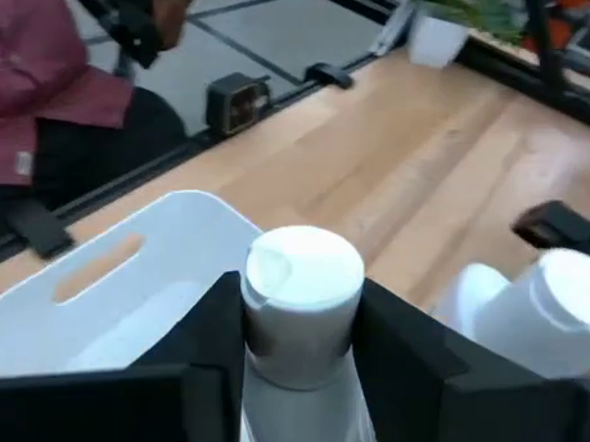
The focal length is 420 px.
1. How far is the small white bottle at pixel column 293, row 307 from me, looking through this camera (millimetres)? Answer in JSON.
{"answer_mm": 83}
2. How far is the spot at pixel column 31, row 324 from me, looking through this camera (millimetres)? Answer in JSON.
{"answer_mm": 206}
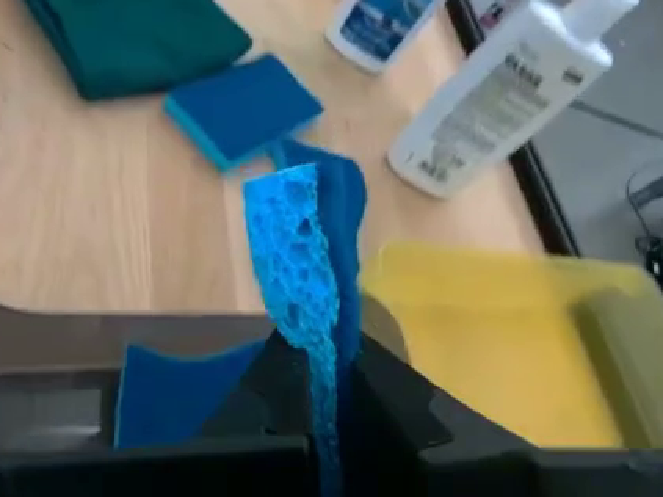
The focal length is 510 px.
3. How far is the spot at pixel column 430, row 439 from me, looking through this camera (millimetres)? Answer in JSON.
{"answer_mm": 61}
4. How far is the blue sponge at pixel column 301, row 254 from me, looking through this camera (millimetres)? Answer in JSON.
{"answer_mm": 88}
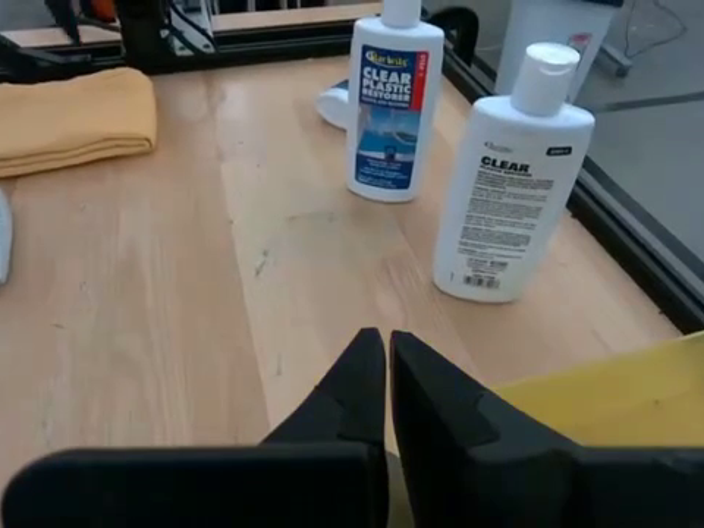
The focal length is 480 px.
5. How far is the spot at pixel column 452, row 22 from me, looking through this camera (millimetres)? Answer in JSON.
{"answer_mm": 662}
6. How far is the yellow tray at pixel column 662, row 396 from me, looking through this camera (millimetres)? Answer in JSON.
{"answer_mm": 302}
